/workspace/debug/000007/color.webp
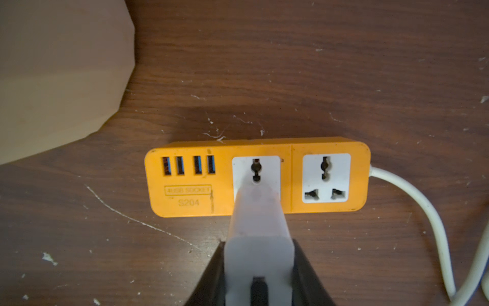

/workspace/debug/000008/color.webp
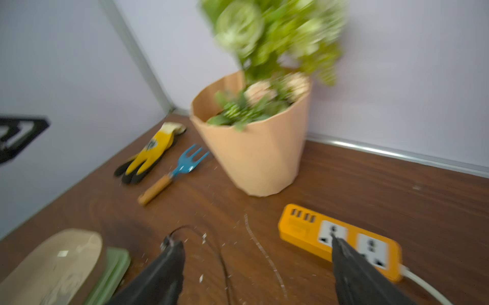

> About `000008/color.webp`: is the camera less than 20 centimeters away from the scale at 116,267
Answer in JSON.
{"value": false}
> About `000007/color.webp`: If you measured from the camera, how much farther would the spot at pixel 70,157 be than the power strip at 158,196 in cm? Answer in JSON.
{"value_cm": 3.1}
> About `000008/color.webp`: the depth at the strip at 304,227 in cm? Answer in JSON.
{"value_cm": 26.9}
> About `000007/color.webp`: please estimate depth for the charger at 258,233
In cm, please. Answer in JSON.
{"value_cm": 6.9}
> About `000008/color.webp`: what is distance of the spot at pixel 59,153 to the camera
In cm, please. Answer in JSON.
{"value_cm": 51.7}
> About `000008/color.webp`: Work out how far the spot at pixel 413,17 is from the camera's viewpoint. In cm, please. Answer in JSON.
{"value_cm": 24.4}
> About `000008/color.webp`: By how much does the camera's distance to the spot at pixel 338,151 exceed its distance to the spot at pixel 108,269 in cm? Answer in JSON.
{"value_cm": 13.0}
